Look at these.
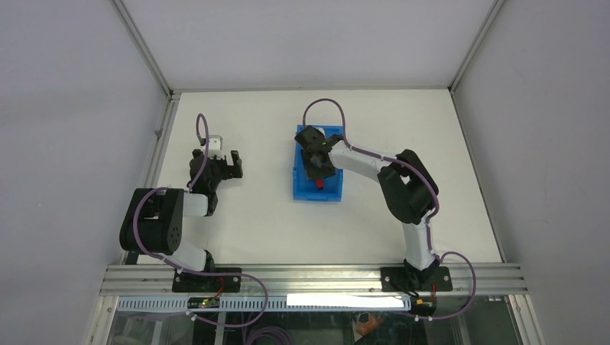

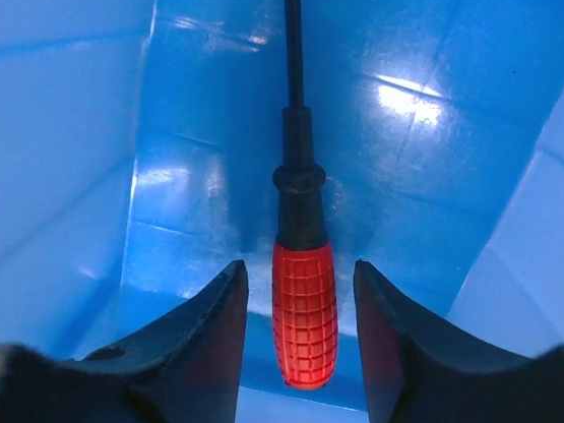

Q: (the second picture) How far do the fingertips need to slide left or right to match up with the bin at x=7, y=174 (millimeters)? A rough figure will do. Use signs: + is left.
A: +59
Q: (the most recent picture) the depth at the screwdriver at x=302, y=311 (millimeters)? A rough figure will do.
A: 141
